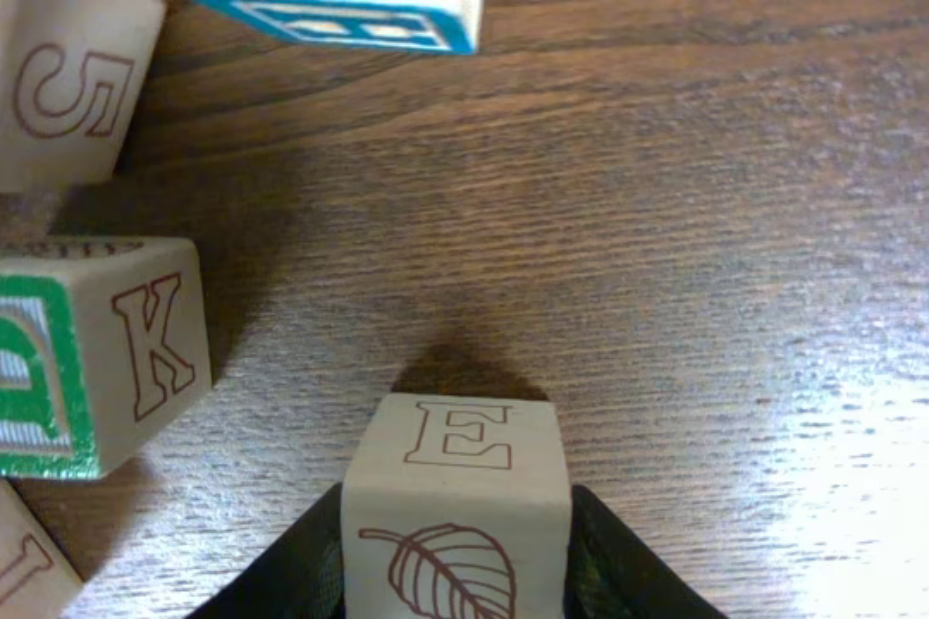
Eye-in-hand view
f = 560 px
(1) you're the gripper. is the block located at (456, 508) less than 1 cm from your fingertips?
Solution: No
